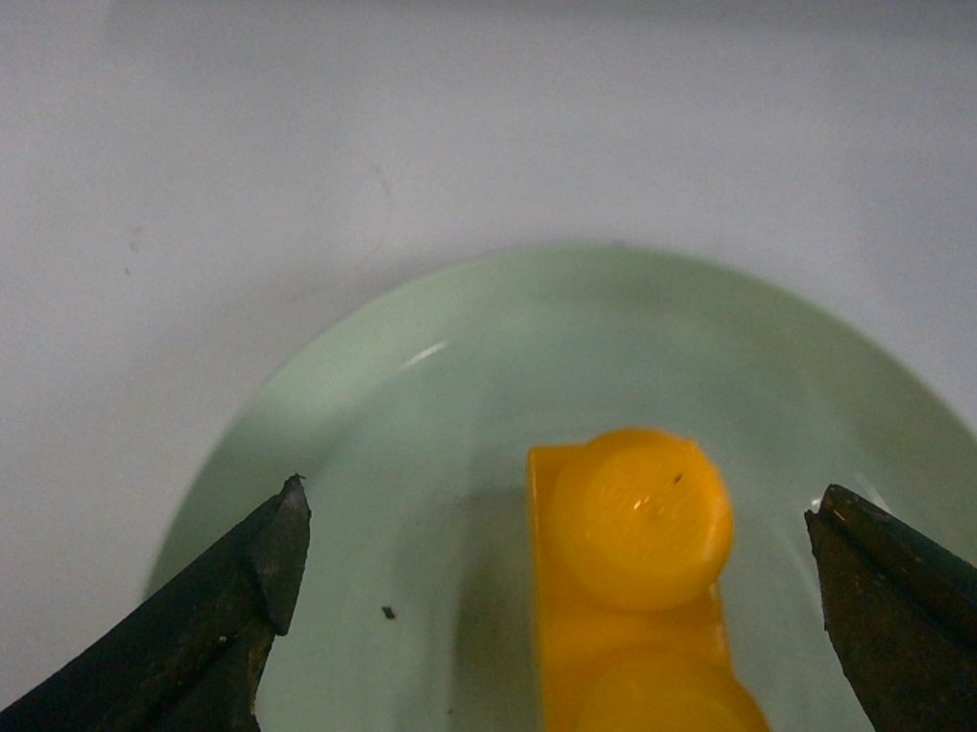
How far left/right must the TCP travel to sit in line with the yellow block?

right 1.0 cm

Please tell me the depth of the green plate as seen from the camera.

14.2 cm

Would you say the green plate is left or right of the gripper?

left

